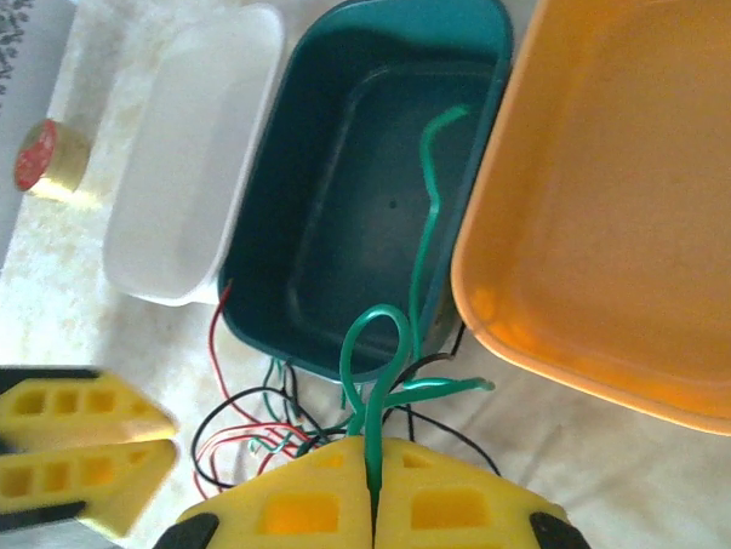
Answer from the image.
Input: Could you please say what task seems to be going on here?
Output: Wires seem to be getting picked up from a pile and sorted into trays.
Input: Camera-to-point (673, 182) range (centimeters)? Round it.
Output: around 26 centimetres
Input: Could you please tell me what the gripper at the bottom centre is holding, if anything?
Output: A green wire
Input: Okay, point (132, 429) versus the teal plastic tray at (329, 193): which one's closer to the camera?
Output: point (132, 429)
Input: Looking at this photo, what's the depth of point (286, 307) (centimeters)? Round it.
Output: around 37 centimetres
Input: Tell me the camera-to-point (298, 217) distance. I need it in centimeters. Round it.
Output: around 37 centimetres
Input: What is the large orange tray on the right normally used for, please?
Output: Holding or sorting items
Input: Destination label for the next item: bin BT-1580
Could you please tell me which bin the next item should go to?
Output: The next item should go to bin BT-1580.
